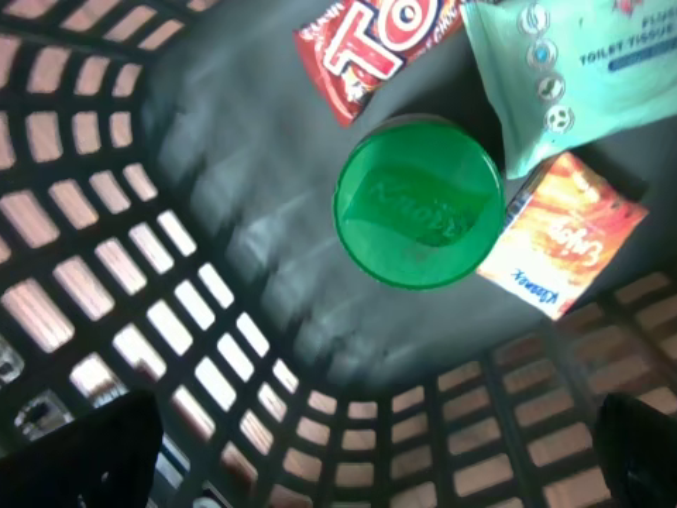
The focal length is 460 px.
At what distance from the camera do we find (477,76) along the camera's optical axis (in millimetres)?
227

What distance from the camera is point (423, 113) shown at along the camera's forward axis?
9.37 inches

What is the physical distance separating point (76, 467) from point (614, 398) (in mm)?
97

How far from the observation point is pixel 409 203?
171 millimetres

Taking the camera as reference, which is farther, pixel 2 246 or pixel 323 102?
pixel 323 102

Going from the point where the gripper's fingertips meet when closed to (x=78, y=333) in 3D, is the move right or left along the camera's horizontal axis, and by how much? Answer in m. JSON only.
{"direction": "left", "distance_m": 0.104}

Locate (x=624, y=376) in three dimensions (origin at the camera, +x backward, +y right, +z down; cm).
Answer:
(-19.3, 12.7, 5.4)

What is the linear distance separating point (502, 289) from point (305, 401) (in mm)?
132

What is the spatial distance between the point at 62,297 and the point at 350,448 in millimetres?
159

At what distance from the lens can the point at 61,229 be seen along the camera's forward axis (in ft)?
0.637

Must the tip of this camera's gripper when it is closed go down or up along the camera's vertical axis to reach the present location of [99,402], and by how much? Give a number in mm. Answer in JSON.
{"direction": "down", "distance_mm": 21}

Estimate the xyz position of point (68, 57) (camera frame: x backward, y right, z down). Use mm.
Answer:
(-191, -108, -79)

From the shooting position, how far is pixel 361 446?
0.822 ft

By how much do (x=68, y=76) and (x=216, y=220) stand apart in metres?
0.101

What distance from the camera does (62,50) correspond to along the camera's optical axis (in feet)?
0.612

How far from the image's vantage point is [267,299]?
0.281m

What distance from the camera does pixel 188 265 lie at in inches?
9.71

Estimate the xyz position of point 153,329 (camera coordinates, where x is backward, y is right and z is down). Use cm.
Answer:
(-21.0, -8.2, 3.4)

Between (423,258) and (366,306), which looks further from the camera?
(366,306)

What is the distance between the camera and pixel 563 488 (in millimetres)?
172

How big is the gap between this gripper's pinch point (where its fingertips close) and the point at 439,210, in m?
0.096

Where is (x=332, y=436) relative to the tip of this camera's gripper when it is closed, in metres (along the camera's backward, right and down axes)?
(-0.163, -0.010, 0.069)

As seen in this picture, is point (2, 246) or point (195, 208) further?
point (195, 208)

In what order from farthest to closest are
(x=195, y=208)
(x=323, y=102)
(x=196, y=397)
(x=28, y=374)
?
(x=195, y=208) → (x=323, y=102) → (x=196, y=397) → (x=28, y=374)

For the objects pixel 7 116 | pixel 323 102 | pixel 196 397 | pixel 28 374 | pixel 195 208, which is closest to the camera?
pixel 28 374

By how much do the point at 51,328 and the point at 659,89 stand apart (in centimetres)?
27.3

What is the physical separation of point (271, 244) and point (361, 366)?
95mm
